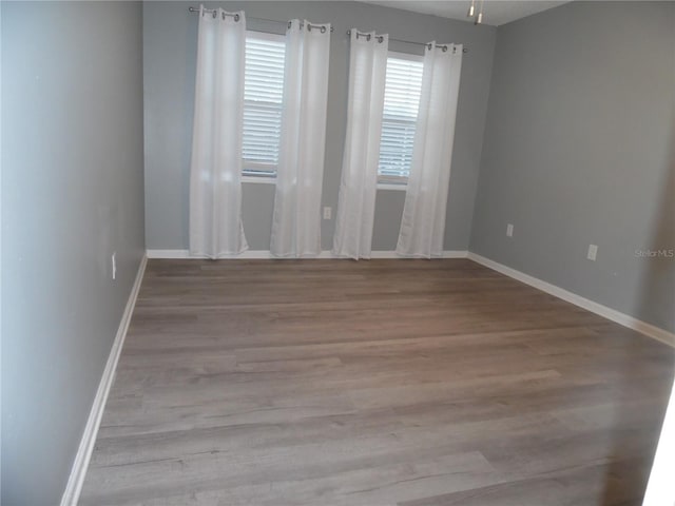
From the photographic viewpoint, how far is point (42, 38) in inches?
40.3

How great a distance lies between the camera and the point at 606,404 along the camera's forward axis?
2.08 m

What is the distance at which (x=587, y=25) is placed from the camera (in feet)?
11.6

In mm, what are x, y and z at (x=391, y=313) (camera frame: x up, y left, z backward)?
(-416, -372, -3096)

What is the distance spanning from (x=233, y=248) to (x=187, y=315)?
143 cm

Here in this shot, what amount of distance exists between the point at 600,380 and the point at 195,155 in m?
3.31

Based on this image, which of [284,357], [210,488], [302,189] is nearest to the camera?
[210,488]

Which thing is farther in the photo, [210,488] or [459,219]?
[459,219]

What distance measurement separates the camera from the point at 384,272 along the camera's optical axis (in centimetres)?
415

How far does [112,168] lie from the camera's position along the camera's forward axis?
212cm

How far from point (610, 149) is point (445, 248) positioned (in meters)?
1.92

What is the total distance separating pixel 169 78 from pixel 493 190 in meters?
3.21

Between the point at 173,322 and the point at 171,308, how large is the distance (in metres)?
0.24

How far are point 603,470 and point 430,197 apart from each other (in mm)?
3196

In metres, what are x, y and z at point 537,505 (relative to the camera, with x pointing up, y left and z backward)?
(-0.80, -0.63, -1.43)

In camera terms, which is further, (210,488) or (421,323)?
(421,323)

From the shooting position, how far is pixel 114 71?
7.10ft

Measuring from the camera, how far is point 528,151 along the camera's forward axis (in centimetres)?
412

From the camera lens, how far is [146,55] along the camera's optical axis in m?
3.71

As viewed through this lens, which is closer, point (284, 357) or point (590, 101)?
point (284, 357)

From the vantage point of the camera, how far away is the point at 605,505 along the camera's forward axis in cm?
145

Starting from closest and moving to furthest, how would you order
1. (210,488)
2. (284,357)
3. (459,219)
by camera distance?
(210,488)
(284,357)
(459,219)

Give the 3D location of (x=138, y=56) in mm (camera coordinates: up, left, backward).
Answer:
(1475, 1490, -3385)
